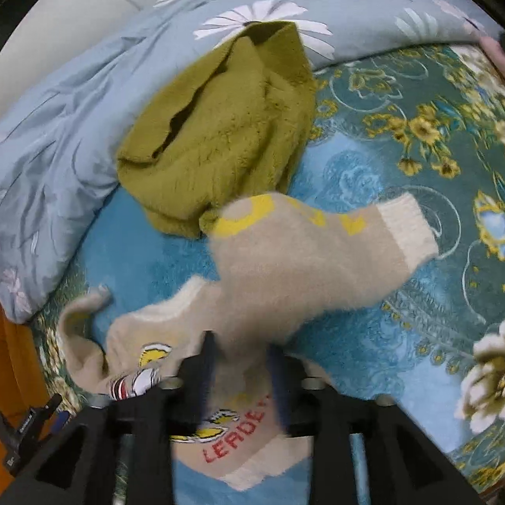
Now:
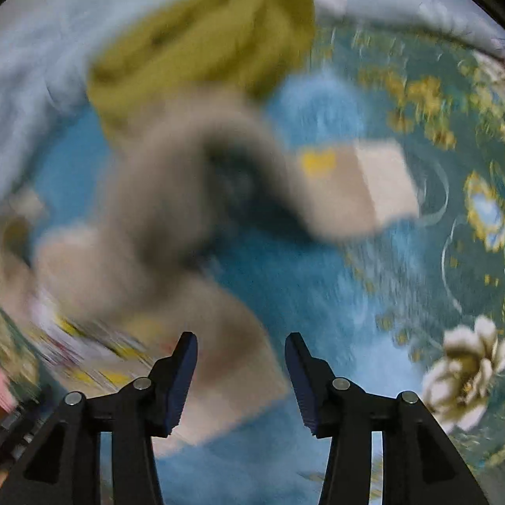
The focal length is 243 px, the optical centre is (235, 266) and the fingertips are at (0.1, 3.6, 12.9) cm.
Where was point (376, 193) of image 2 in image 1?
[403, 246]
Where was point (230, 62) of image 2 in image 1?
[257, 151]
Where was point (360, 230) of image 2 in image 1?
[395, 282]
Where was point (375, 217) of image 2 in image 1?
[406, 268]
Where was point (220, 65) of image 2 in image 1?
[249, 156]
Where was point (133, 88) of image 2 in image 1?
[166, 173]
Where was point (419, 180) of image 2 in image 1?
[435, 221]
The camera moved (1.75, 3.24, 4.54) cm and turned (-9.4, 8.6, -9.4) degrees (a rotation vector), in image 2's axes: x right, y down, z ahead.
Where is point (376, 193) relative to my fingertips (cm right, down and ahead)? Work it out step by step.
Match in image 1: (403, 246)
Lens distortion: too large to triangulate
Depth by eye ≈ 19.8 cm
Right of the camera ≈ 13.6 cm
Down from the camera ≈ -7.2 cm
Offset = (right, down, depth) - fingertips = (13.6, -7.2, 19.8) - (0.1, 3.6, 12.9) = (13.5, -10.8, 6.9) cm
Would the fingertips close on that exact spot? no
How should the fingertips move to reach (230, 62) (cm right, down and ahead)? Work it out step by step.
Match in image 1: (257, 151)
Lens distortion: too large to triangulate
Depth by eye ≈ 17.1 cm
Right of the camera ≈ -0.5 cm
Down from the camera ≈ -19.6 cm
Offset = (right, down, depth) - fingertips = (-0.5, -19.6, 17.1) - (0.1, 3.6, 12.9) = (-0.6, -23.2, 4.2) cm
Would the fingertips close on that exact spot? no
